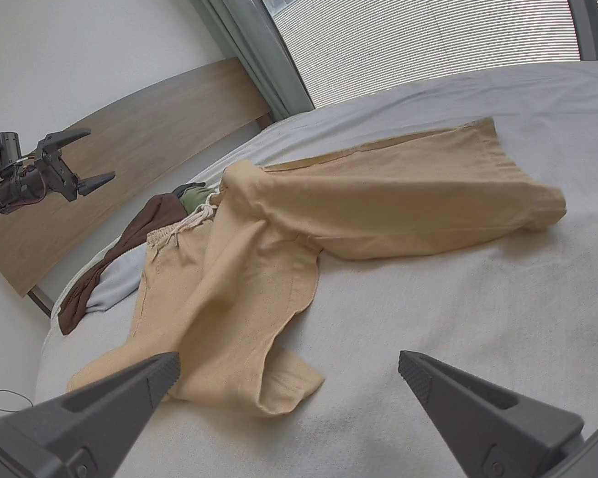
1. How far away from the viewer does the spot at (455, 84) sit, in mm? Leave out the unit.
525
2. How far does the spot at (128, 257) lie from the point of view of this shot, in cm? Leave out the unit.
38.5
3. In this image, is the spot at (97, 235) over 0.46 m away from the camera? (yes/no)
Yes
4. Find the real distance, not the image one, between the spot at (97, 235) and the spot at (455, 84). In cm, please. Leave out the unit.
130.5
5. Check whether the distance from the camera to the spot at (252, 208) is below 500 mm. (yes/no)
Yes
